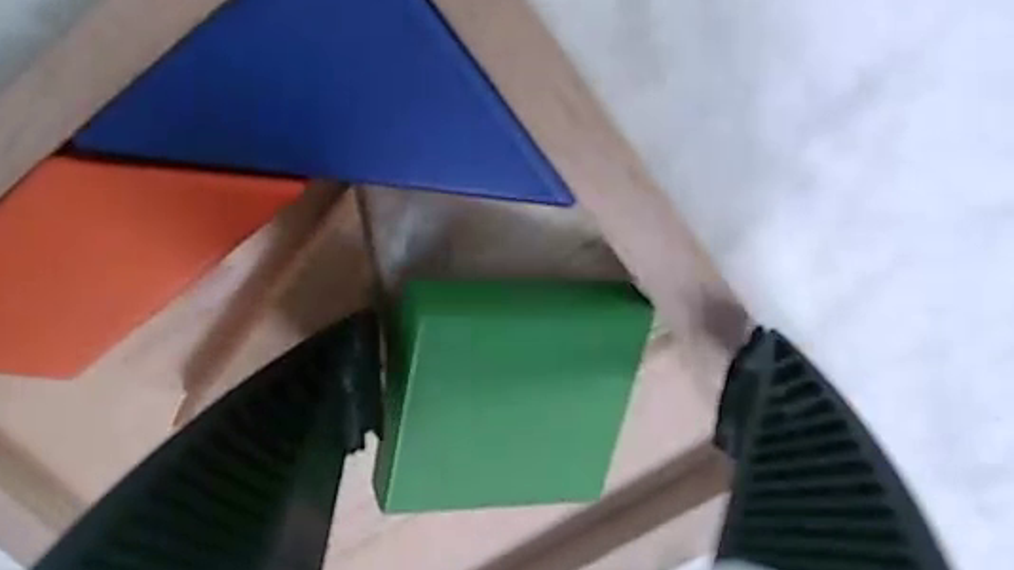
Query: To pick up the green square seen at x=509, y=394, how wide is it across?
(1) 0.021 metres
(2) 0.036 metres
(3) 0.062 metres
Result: 2
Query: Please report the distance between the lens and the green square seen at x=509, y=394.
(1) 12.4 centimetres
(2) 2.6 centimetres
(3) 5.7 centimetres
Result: 1
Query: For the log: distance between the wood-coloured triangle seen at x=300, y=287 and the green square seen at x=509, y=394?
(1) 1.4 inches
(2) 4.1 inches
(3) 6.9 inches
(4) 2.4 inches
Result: 1
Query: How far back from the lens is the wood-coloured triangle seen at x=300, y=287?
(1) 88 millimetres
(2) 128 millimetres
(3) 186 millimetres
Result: 2
